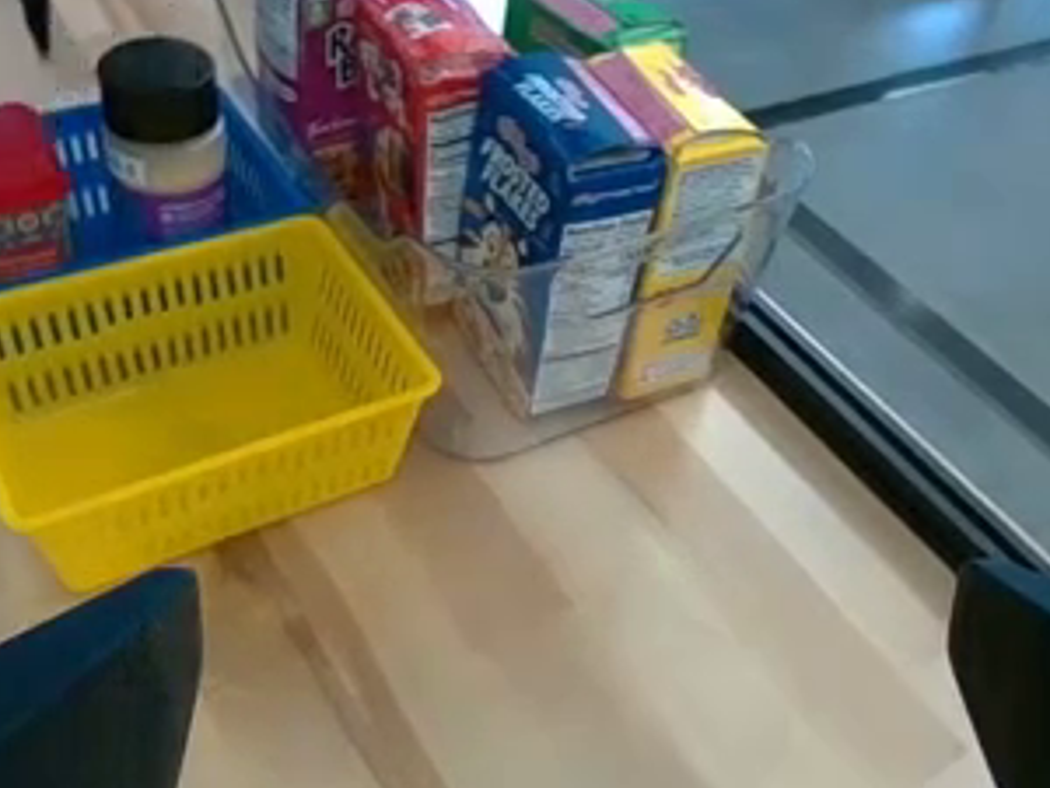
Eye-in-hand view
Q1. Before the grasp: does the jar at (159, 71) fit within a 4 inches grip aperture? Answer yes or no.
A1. Yes.

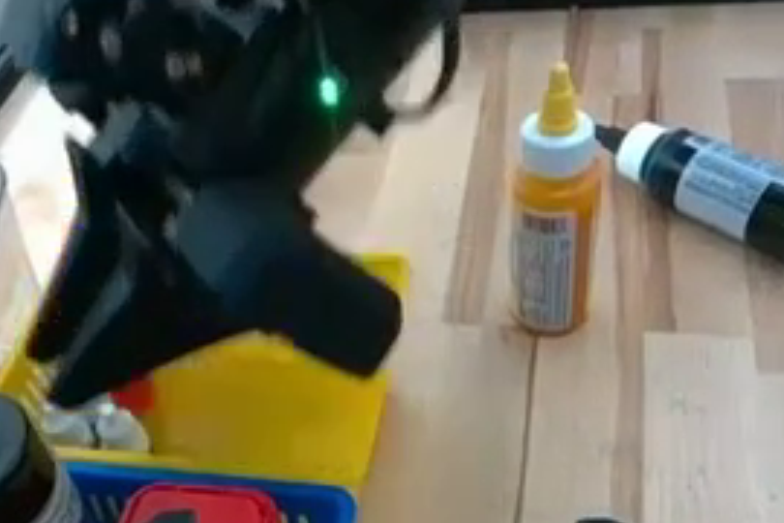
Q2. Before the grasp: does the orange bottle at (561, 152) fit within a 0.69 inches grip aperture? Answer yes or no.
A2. No.

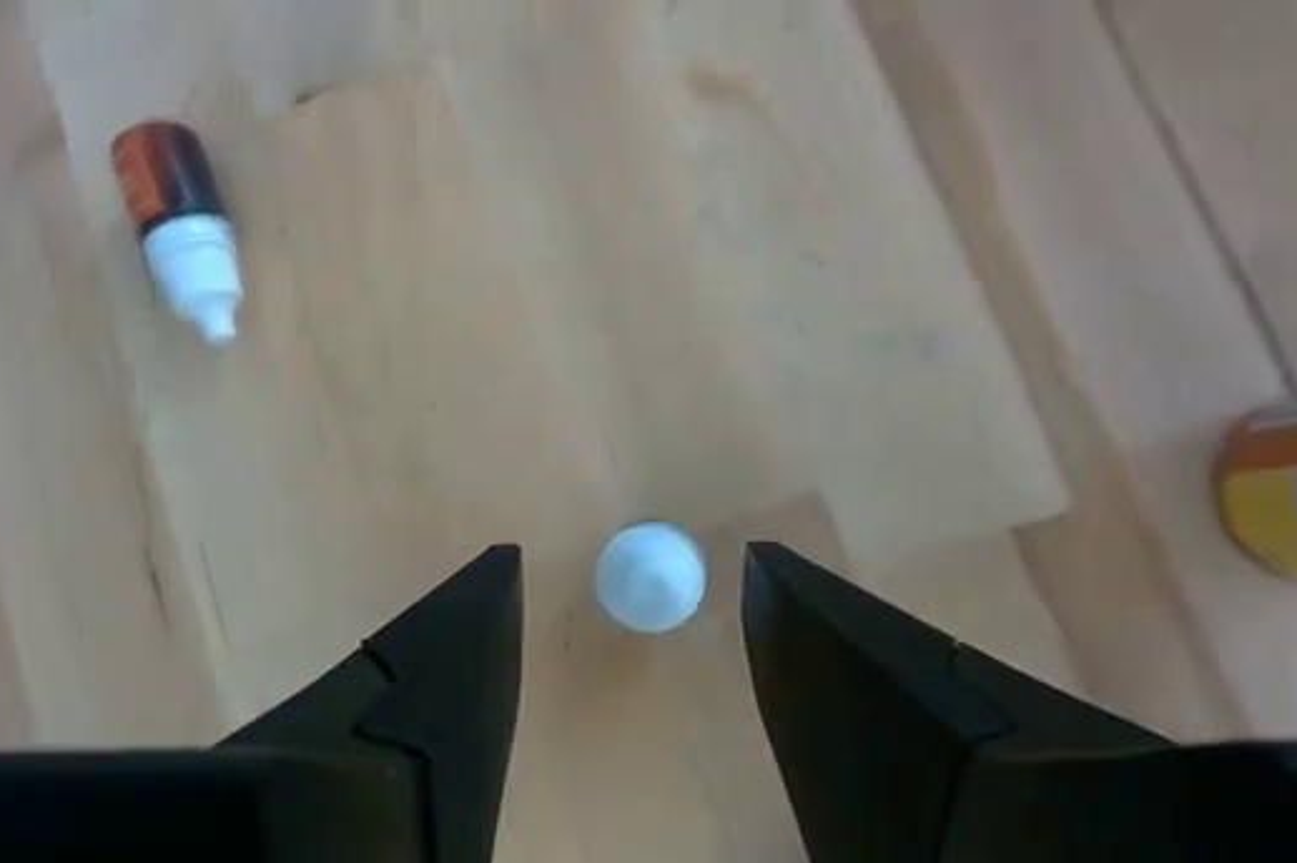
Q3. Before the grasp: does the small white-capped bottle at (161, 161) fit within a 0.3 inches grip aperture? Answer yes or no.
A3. No.

